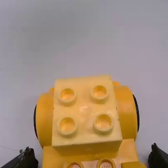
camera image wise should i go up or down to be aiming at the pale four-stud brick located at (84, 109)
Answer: Up
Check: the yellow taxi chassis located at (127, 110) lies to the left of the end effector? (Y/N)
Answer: N
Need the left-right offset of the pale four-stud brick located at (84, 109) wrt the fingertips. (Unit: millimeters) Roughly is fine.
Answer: Left: 3 mm
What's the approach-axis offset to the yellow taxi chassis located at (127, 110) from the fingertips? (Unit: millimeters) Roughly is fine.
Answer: 7 mm
